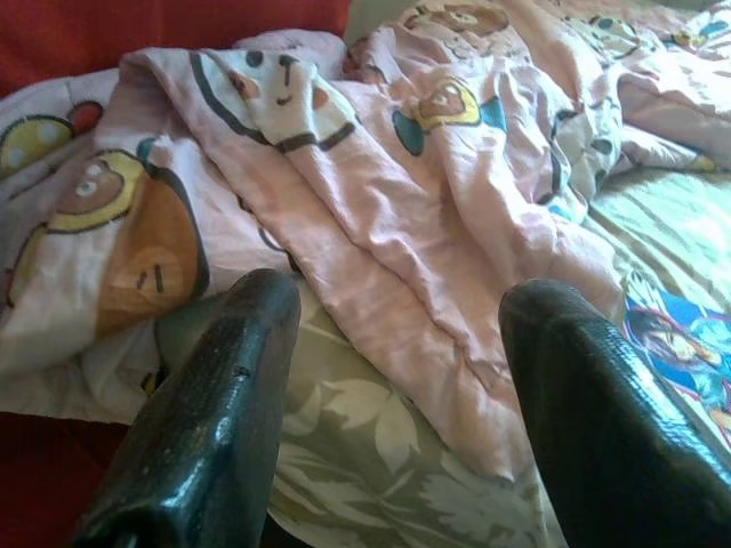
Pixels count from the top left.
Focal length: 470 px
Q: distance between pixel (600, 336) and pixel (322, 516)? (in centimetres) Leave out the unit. 38.5
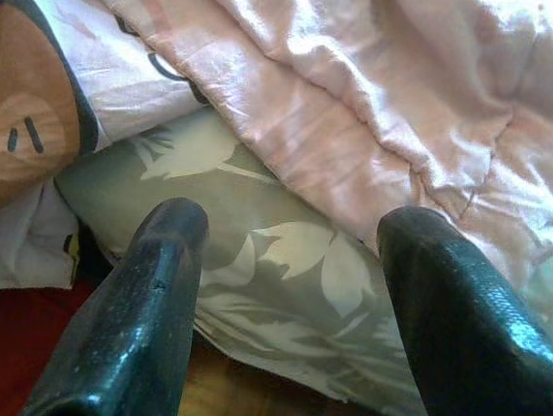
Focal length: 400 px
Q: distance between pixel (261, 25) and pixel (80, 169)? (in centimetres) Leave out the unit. 14.4
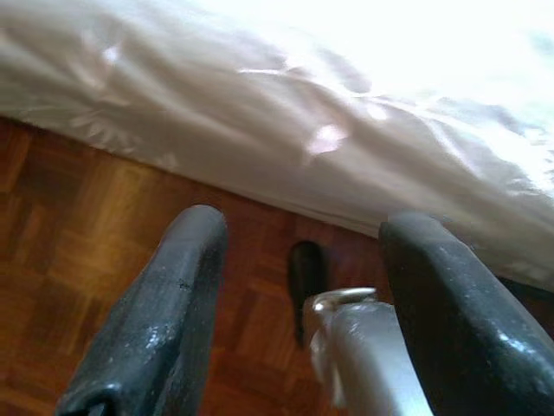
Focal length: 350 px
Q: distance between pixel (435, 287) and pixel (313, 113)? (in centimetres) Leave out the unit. 21.5
